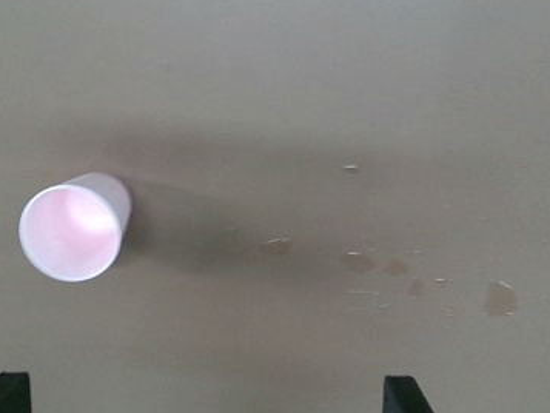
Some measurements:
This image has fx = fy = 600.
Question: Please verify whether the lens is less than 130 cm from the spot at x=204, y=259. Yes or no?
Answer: Yes

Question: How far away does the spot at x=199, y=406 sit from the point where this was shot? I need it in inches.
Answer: About 23.3 in from the camera.

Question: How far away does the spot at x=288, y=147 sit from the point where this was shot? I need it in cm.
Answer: I'd say 51.3 cm.

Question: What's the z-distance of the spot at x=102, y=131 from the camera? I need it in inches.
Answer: It's about 20.0 in away.

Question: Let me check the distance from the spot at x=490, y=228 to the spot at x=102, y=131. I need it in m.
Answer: My estimate is 0.351 m.

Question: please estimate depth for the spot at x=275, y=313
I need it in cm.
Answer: About 56.2 cm from the camera.

